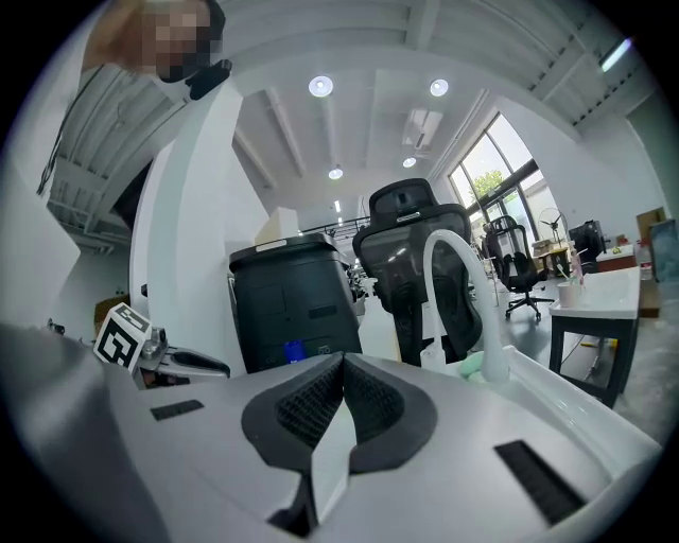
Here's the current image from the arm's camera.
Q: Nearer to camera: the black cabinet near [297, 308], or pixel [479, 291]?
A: Pixel [479, 291]
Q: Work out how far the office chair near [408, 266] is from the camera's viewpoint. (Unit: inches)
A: 26.6in
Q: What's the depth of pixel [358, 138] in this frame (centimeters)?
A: 469.9cm
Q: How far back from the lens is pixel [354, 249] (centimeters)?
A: 71.9cm
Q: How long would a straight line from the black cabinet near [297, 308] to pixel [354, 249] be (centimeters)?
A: 35.6cm
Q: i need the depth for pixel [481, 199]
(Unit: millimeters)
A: 4142mm
